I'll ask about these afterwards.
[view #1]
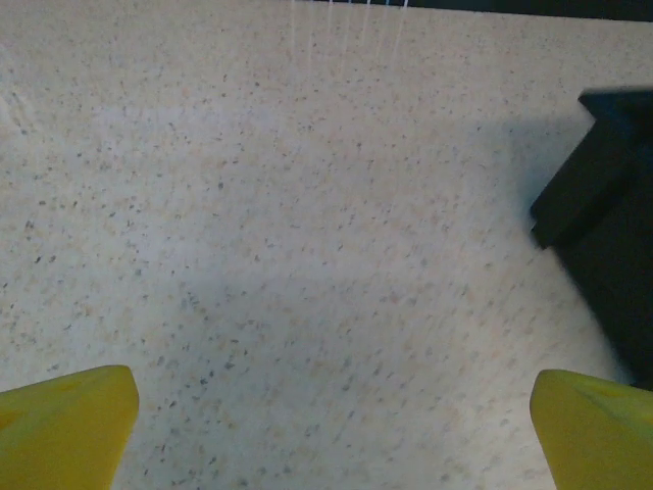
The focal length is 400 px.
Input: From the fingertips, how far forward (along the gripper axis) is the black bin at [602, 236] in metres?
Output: Looking down the gripper's axis, the fingertips are behind the black bin at [602, 236] by 0.106 m.
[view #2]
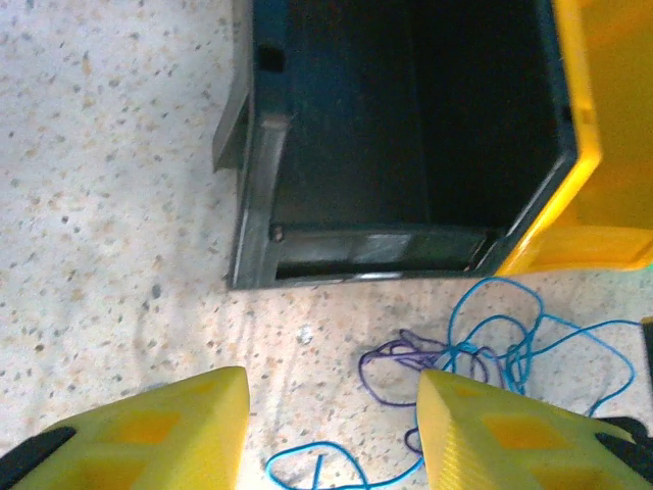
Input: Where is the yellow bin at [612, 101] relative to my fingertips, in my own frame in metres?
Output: The fingertips will meet the yellow bin at [612, 101] after a gripper-frame move of 0.170 m to the right, 0.042 m up and 0.189 m forward.
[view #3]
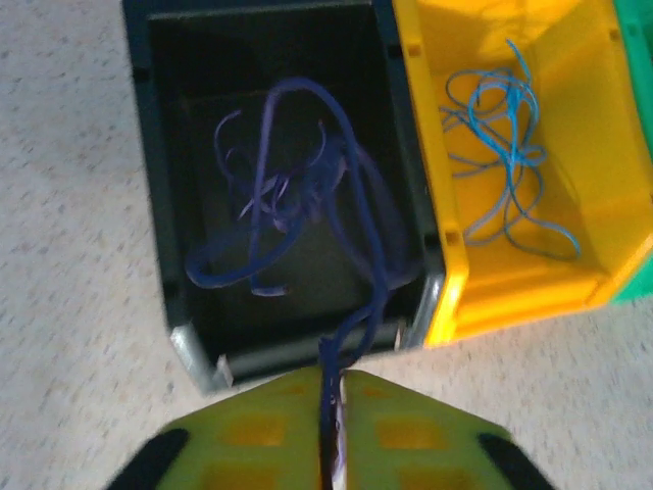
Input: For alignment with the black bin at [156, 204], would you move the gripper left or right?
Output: To line up with the black bin at [156, 204], the gripper must shift left.
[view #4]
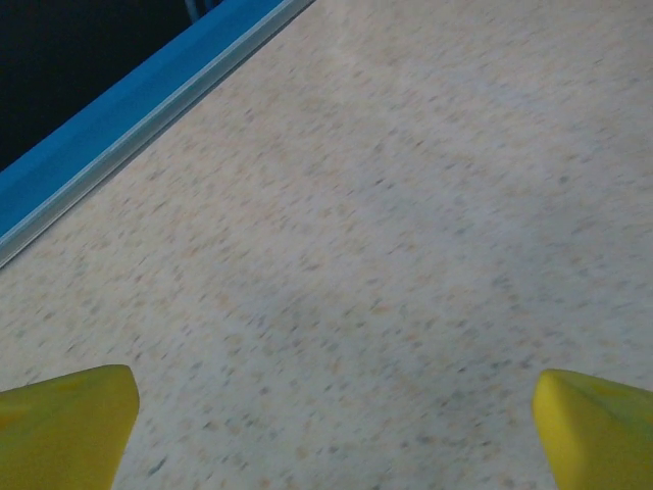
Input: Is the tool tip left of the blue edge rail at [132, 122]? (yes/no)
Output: no
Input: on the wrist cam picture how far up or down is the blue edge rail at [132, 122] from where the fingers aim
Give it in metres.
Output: According to the wrist camera, the blue edge rail at [132, 122] sits relative to the claw's center line at 0.025 m up.
